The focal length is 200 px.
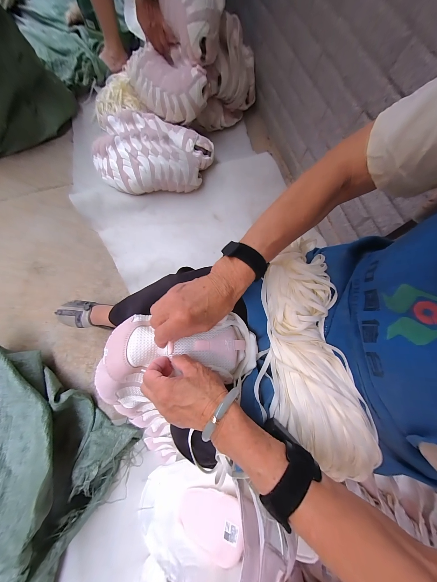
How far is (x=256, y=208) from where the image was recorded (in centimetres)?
85.3

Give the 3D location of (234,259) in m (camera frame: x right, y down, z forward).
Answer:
(0.020, -0.038, 0.261)

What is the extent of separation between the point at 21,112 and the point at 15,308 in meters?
0.882

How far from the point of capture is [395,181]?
8.80 inches

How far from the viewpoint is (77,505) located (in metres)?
0.500

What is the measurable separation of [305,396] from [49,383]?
2.260 ft

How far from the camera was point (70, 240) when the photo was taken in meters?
0.780

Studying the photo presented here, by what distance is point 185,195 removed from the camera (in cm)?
86.0

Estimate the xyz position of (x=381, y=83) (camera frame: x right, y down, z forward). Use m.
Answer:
(0.393, -0.498, 0.524)

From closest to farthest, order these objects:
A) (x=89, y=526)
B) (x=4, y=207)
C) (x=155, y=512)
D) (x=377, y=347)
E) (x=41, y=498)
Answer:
(x=377, y=347) < (x=155, y=512) < (x=41, y=498) < (x=89, y=526) < (x=4, y=207)

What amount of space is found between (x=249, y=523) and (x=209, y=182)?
0.998 m

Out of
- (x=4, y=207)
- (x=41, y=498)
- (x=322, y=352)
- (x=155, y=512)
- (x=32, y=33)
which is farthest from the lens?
(x=32, y=33)

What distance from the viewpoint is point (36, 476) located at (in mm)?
458

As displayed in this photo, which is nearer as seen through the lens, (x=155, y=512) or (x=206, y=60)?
(x=155, y=512)

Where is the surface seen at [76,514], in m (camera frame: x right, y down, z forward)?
(-0.360, 0.572, 0.488)

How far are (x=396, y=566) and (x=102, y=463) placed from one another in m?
0.613

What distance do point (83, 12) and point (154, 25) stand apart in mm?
740

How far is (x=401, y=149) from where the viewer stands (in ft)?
0.655

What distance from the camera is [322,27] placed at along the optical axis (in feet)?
2.109

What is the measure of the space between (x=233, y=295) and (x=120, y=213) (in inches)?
29.45

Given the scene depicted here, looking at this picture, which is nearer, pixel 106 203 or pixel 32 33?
pixel 106 203

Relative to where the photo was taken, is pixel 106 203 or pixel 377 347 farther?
pixel 106 203

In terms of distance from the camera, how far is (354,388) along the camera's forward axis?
294 millimetres
